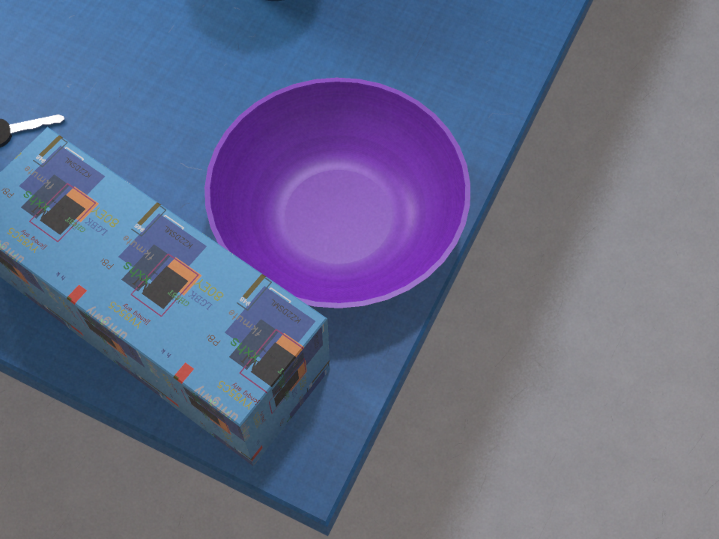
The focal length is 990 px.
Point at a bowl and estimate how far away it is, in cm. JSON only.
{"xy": [338, 191], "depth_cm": 60.9}
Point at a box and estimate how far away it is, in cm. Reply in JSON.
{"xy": [158, 296], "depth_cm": 49.8}
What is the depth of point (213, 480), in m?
1.24
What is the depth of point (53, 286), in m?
0.50
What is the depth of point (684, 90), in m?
1.51
